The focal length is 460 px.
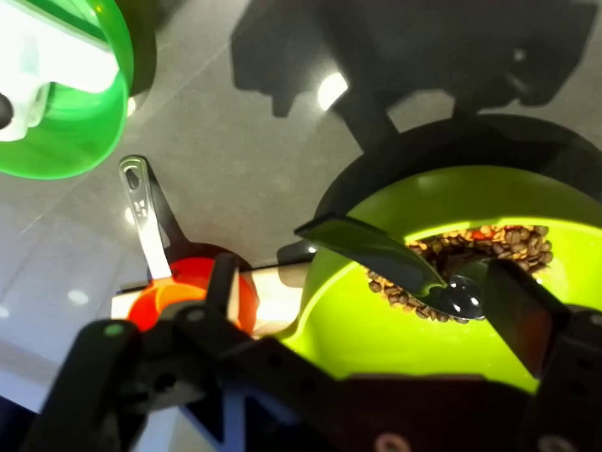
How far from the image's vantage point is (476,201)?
0.216m

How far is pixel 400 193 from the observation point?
0.783 feet

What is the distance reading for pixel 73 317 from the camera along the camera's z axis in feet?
1.333

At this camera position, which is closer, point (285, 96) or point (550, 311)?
point (550, 311)

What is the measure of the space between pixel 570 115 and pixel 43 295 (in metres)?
0.409

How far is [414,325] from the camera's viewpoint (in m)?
0.344

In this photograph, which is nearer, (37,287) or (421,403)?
(421,403)

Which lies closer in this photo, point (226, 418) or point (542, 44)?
point (226, 418)

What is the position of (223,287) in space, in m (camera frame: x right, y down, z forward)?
(-0.022, 0.018, 0.130)

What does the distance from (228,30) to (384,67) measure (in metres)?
0.083

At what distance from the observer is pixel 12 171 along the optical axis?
0.241 metres

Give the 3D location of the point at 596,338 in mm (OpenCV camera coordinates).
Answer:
(69, 26, 112)

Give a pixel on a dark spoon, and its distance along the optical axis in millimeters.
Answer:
(388,258), 212 millimeters

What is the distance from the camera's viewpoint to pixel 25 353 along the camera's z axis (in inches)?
17.85

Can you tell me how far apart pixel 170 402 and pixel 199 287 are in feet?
0.629

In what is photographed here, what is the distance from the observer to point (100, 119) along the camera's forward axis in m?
0.246

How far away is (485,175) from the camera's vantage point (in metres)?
0.234

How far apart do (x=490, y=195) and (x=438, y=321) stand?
15.2cm
